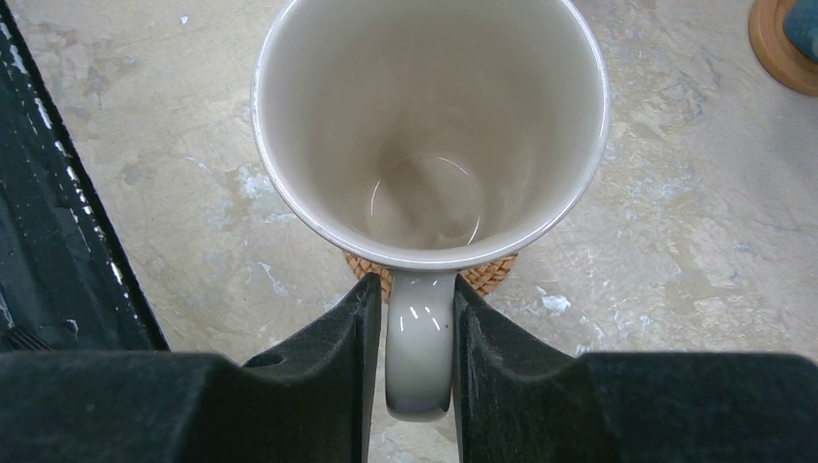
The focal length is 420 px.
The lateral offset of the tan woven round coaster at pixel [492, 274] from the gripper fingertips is 44 mm right.
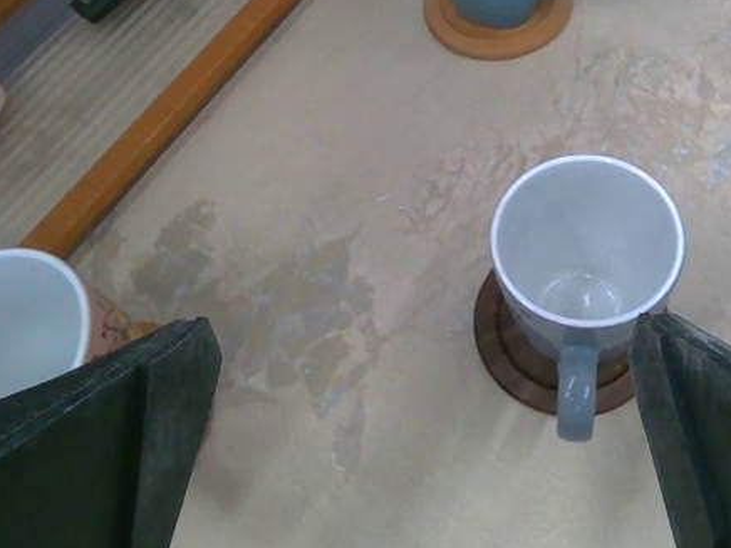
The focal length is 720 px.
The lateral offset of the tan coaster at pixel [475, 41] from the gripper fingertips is 15 mm right.
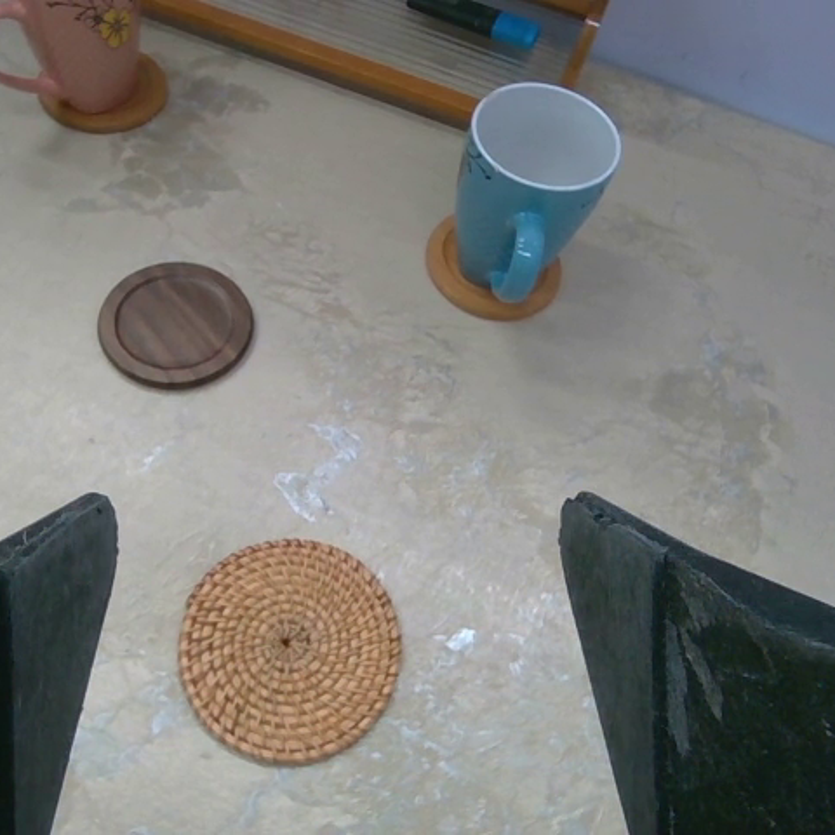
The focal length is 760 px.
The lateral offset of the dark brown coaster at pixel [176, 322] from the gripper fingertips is 98 mm left.
